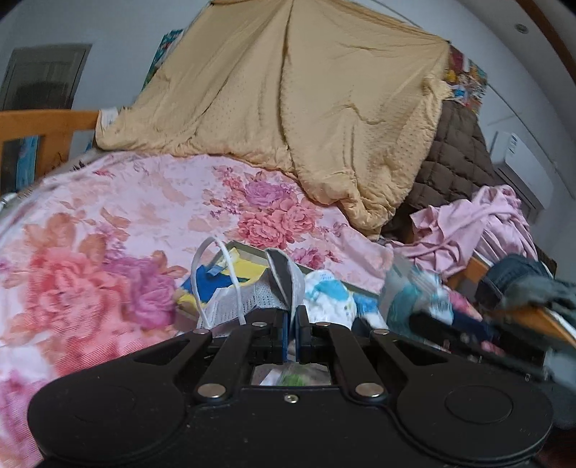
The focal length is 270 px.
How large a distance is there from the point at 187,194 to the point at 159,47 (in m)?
1.029

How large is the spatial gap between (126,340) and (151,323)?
2.48 inches

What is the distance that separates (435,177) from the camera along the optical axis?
0.824 metres

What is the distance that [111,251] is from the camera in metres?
0.331

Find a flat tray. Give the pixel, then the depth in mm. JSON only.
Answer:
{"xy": [248, 248], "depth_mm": 538}

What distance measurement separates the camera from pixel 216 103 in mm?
842

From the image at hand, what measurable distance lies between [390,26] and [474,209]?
1.120 meters

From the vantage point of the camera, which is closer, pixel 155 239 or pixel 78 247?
pixel 78 247

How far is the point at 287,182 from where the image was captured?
85.5 centimetres

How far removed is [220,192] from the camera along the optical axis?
2.314 ft

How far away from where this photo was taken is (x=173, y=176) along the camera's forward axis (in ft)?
2.184

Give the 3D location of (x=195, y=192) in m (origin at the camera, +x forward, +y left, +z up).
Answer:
(0.661, 0.250, 0.147)

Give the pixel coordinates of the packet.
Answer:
(410, 292)

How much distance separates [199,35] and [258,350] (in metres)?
1.367

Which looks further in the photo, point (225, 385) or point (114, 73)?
point (114, 73)

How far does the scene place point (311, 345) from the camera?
0.326ft

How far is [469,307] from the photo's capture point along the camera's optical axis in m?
0.447

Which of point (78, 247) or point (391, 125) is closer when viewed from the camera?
point (78, 247)

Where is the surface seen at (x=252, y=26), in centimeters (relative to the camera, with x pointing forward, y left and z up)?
(91.2, 17.8, 101.6)
